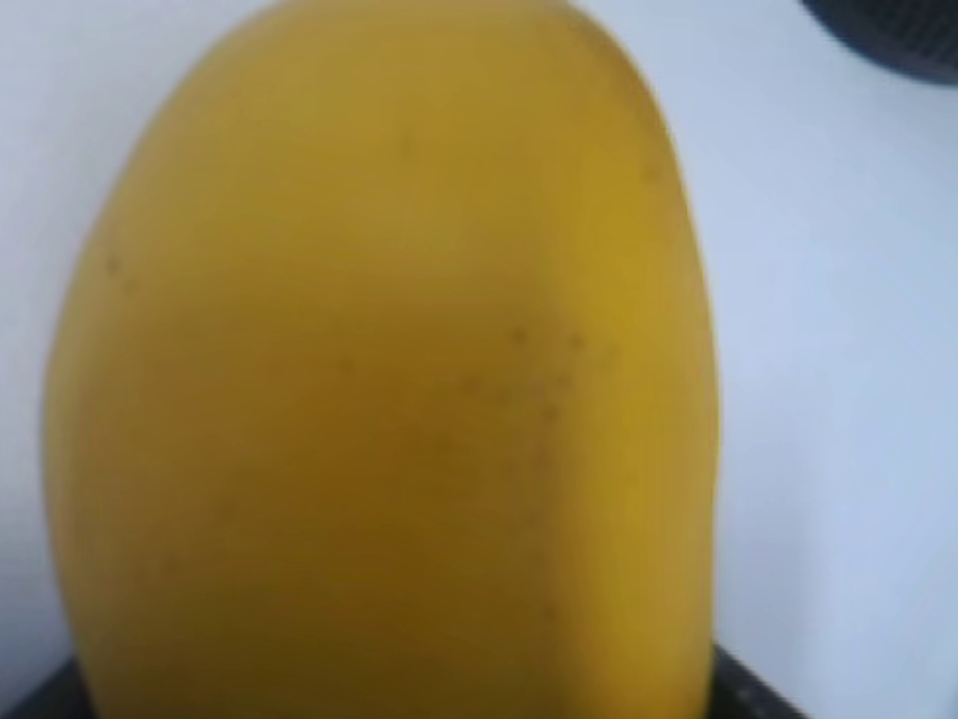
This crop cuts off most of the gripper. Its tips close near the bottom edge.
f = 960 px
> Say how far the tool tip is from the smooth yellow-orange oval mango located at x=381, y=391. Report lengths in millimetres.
about 60 millimetres
